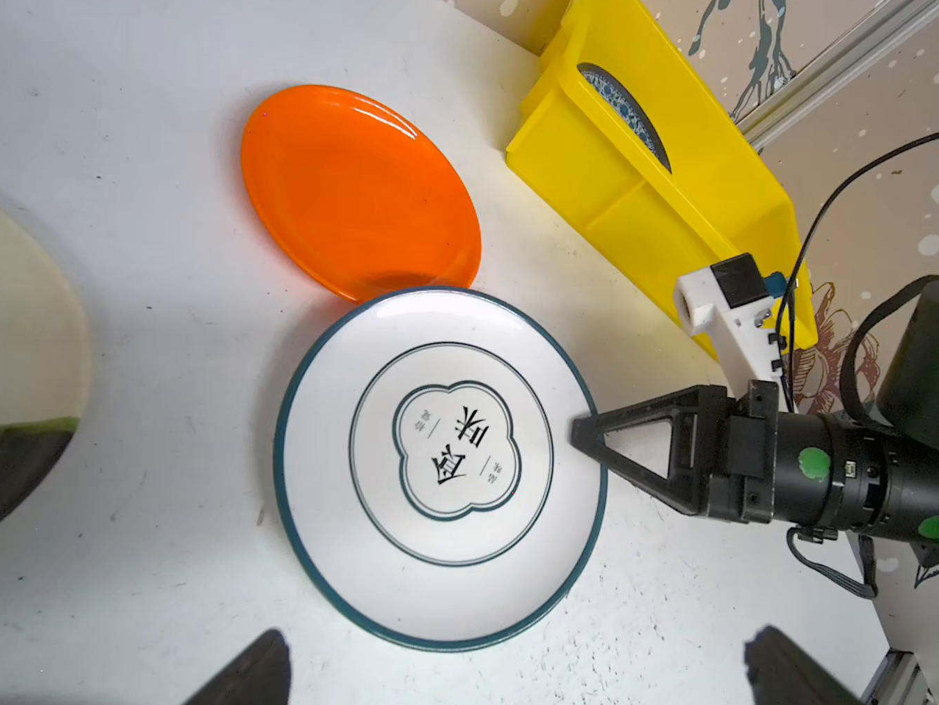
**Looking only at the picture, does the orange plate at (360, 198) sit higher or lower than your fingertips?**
higher

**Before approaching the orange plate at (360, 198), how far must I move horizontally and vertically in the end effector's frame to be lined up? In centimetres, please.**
left: 10.1 and up: 5.0

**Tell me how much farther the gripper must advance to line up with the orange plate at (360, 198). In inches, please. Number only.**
10.1

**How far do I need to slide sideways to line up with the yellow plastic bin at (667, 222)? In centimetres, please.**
right: 13.3

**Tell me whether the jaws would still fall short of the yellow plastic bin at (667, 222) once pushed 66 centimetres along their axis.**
no

